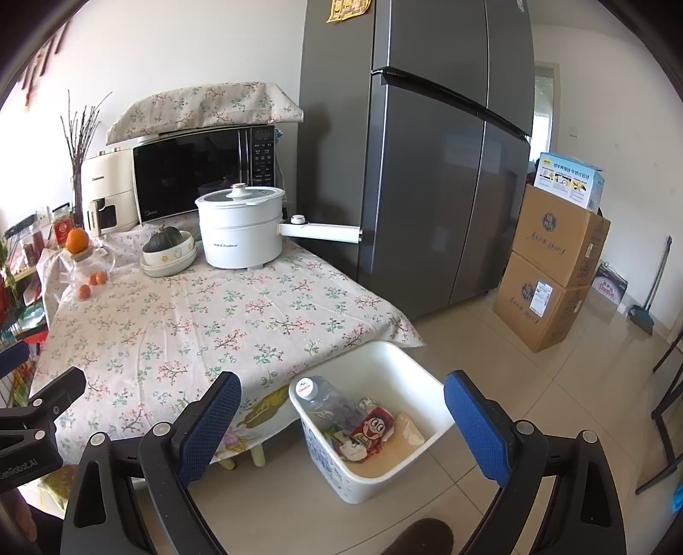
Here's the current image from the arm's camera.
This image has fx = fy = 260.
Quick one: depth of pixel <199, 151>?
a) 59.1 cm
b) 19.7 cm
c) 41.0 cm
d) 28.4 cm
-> a
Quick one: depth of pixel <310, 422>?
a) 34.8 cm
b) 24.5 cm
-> a
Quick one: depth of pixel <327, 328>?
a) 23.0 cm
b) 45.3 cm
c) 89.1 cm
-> b
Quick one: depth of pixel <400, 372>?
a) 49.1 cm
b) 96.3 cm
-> a
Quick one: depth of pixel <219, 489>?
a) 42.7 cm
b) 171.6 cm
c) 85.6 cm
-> a
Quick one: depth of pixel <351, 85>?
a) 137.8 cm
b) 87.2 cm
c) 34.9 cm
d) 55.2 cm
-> d
